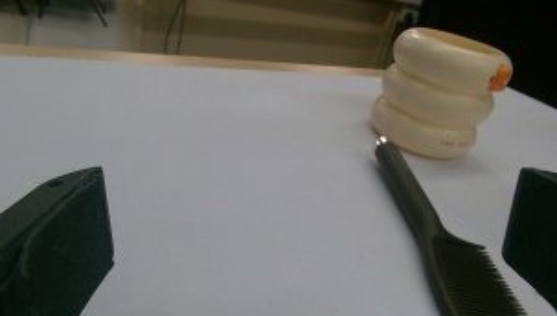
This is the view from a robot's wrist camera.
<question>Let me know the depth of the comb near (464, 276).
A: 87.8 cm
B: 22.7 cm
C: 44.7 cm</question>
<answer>B: 22.7 cm</answer>
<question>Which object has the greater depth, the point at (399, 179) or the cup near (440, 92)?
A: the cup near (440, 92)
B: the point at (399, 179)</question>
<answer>A: the cup near (440, 92)</answer>
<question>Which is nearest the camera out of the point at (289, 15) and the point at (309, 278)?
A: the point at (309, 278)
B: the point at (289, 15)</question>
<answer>A: the point at (309, 278)</answer>
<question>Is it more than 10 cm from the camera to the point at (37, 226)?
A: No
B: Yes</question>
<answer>A: No</answer>
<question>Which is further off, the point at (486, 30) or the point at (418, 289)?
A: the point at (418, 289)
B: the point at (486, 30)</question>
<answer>B: the point at (486, 30)</answer>
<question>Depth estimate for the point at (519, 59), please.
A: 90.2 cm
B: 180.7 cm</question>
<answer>A: 90.2 cm</answer>
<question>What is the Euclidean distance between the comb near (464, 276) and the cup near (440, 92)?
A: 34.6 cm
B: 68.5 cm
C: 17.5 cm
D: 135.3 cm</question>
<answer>C: 17.5 cm</answer>
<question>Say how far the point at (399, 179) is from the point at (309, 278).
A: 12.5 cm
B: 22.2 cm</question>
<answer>A: 12.5 cm</answer>
